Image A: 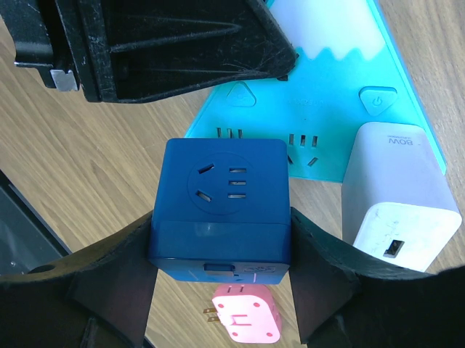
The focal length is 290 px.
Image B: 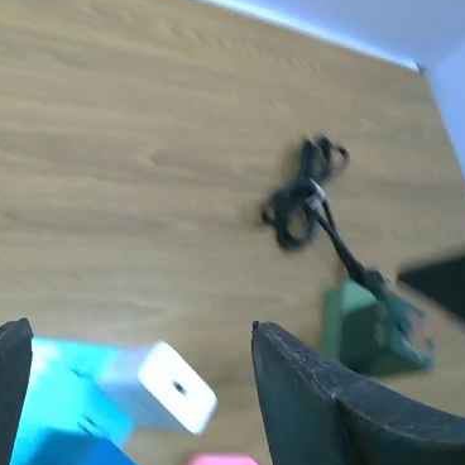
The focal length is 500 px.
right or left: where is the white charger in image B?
left
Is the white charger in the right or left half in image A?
right
